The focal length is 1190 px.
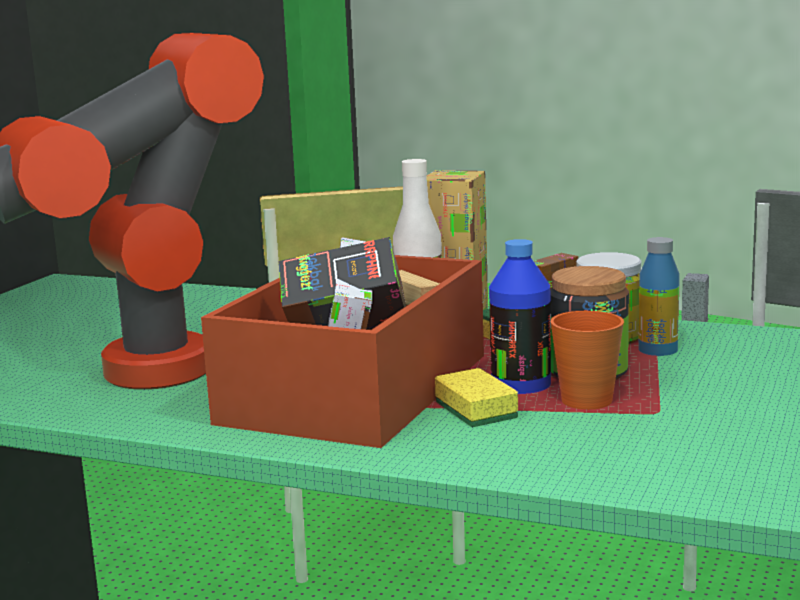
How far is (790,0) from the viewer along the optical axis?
425.5 cm

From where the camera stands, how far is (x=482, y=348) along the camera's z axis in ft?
4.747

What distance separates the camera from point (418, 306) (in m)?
1.252

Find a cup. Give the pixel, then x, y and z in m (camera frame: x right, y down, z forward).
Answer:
[587, 357], at (0.195, 0.060, 1.245)

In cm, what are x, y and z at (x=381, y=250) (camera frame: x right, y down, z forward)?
(-2.0, -5.3, 127.9)

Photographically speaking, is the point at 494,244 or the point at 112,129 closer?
the point at 112,129

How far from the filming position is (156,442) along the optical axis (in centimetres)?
123.3

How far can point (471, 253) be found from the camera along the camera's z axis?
5.055 ft

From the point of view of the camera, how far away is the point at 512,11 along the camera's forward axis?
16.156ft

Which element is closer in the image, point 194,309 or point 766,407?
point 766,407

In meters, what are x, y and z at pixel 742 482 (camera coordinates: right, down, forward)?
(0.310, 0.165, 1.082)

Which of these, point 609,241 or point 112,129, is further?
point 609,241

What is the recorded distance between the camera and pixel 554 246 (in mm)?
5081

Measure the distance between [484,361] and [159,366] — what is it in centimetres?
38.3

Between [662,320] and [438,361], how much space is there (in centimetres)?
29.0

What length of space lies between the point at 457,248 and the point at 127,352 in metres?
0.438

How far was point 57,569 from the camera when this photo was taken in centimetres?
200.9

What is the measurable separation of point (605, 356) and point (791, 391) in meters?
0.220
